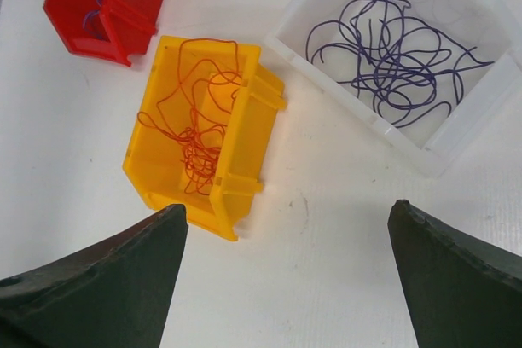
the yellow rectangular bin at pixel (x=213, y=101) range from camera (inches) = 16.7
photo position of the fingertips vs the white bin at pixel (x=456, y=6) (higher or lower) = lower
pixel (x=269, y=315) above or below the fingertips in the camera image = below
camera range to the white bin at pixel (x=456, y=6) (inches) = 10.7
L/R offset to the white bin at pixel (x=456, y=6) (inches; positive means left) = -5.1
